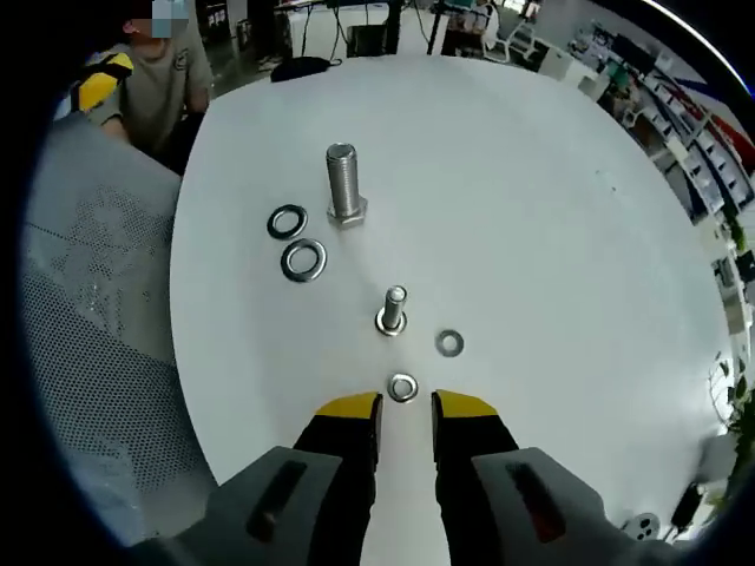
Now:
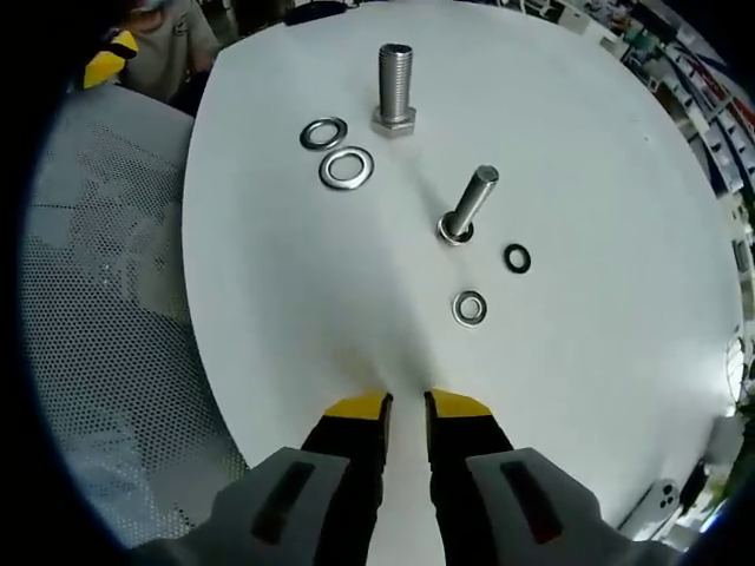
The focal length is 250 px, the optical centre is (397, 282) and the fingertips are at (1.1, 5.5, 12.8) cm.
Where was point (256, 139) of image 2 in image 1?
[232, 219]
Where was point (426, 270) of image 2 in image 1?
[365, 356]
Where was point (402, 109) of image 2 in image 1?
[352, 204]
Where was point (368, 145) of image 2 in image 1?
[323, 237]
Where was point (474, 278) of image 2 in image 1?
[408, 363]
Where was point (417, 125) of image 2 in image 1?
[367, 216]
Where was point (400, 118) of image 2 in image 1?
[350, 212]
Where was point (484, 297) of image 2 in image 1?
[415, 379]
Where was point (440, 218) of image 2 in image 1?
[379, 311]
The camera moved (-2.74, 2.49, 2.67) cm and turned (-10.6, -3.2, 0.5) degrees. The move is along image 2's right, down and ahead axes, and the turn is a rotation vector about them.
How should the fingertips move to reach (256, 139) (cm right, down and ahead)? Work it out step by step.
In image 1: (232, 219)
Lens distortion: too large to triangulate
Estimated depth ~ 15.3 cm
Right of the camera ~ -11.4 cm
Down from the camera ~ -11.5 cm
Offset = (right, down, depth) - fingertips = (-11.4, -11.5, 15.3) - (1.1, 5.5, 12.8) = (-12.5, -17.0, 2.5) cm
Between the fingers? no
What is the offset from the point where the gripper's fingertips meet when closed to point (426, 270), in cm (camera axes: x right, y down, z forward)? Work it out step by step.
In image 1: (365, 356)
Lens distortion: small
Corrected for the turn = (365, 356) rotated by (10.6, 3.2, -0.5) degrees = (380, 308)
Parallax in x = 380 - 426 = -46 px
Pixels from centre = 380 - 397 = -17 px
Depth = (focal length * move right - pixels from centre * move ahead) / parallax = (250 * (-2.74) - (-17) * 2.67) / (-46) = (-685 - (-45.39)) / (-46) = -639.61 / (-46) = 13.9 cm
Right of the camera = (x - centre x) * depth / focal length = (426 - 397) * 13.9 / 250 = 1.6 cm
Down from the camera = (y - centre y) * depth / focal length = (270 - 282) * 13.9 / 250 = -0.7 cm
Offset = (right, down, depth) - fingertips = (1.6, -0.7, 13.9) - (1.1, 5.5, 12.8) = (0.5, -6.2, 1.1) cm
Between the fingers? no
